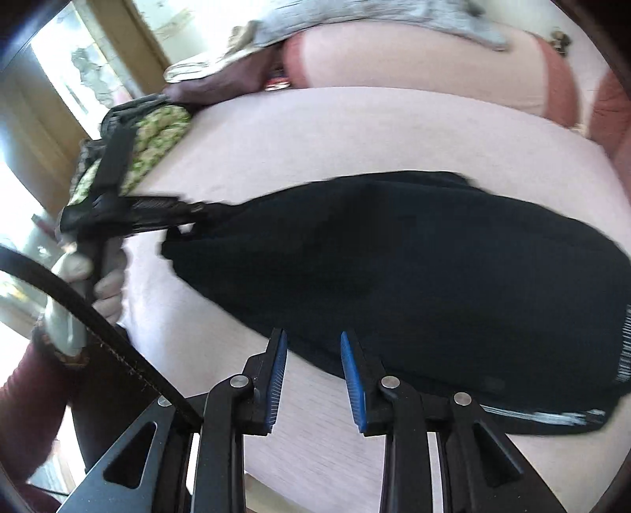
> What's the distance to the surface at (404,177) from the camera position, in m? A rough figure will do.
Roughly 0.24 meters from the viewpoint.
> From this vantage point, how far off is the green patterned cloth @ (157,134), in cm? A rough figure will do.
I'd say 52 centimeters.
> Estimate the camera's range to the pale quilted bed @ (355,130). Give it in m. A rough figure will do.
I'd estimate 0.34 meters.
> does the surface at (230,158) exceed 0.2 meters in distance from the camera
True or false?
true
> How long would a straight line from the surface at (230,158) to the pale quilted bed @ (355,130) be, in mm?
It comes to 243 millimeters.
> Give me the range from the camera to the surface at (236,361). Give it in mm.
Roughly 207 millimeters from the viewpoint.
